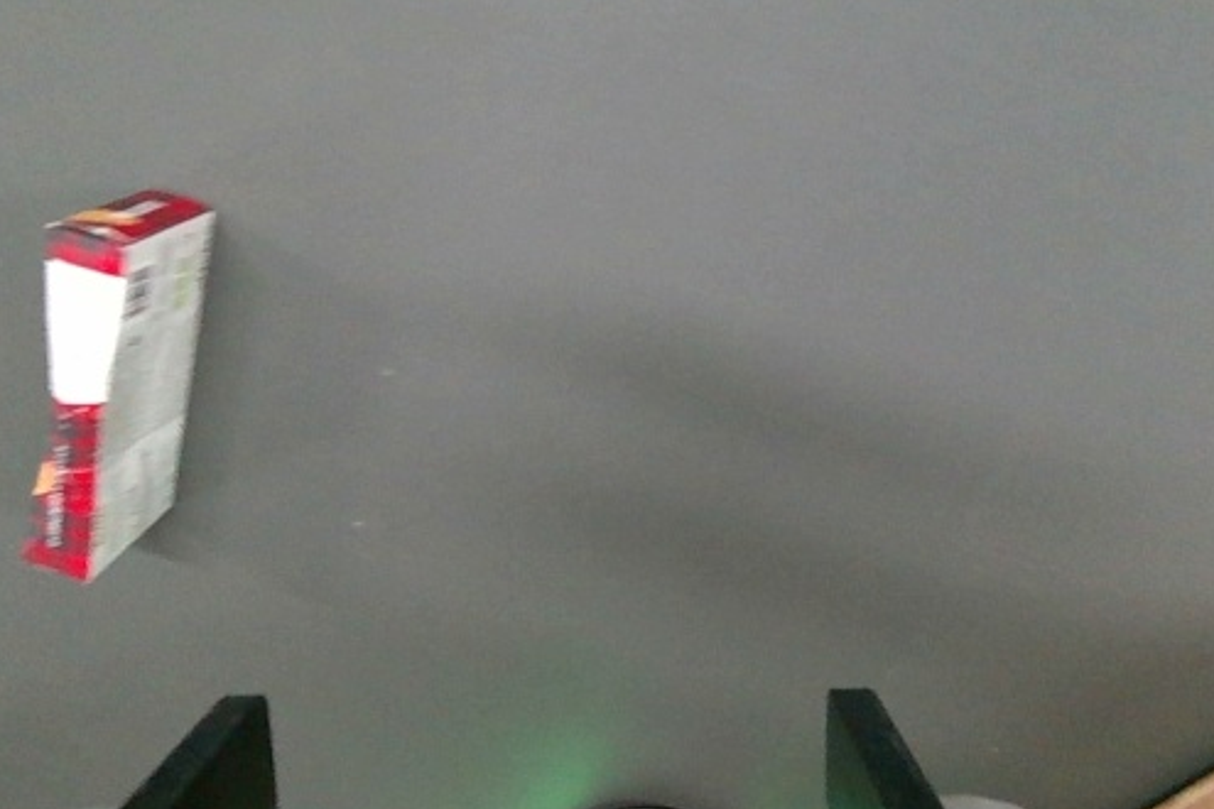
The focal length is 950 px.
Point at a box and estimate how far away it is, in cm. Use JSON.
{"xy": [128, 261], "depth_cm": 48.8}
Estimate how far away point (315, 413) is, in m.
0.61
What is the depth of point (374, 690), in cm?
68.3
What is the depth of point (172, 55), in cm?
53.5
